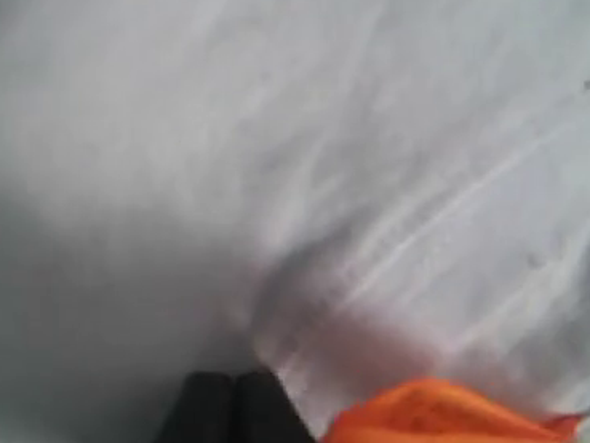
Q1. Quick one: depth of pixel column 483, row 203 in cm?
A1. 13.9 cm

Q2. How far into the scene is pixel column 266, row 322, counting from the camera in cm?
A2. 12.5 cm

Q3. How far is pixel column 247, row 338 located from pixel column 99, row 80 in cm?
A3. 4.9 cm

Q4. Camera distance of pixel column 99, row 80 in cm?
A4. 9.6 cm

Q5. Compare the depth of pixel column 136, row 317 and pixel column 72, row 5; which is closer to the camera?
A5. pixel column 72, row 5

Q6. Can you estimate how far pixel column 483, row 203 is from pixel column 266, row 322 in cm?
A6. 4.4 cm

